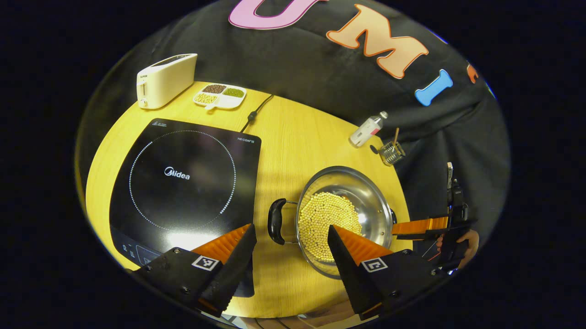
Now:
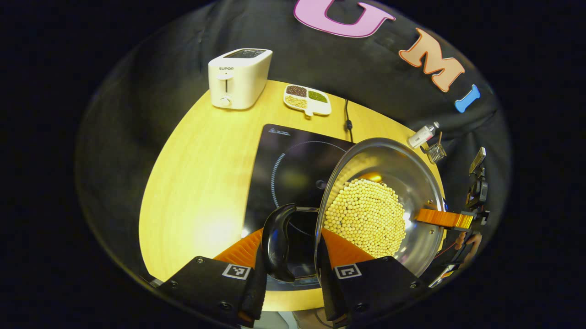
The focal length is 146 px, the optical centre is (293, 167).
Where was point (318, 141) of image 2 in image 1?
[189, 130]
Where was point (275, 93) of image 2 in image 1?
[194, 92]
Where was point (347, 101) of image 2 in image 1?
[272, 96]
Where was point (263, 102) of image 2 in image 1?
[178, 101]
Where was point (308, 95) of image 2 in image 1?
[223, 91]
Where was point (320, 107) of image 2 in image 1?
[229, 102]
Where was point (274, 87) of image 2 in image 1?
[196, 88]
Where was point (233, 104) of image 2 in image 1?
[148, 104]
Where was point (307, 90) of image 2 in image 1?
[227, 87]
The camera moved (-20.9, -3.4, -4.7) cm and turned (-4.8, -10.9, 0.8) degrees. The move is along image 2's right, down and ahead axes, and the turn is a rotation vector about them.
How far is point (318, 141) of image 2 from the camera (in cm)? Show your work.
In image 1: (189, 130)
Lens distortion: too large to triangulate
Depth ≈ 29.0 cm
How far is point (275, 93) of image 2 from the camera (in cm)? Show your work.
In image 1: (194, 92)
Lens distortion: too large to triangulate
Depth ≈ 42.3 cm
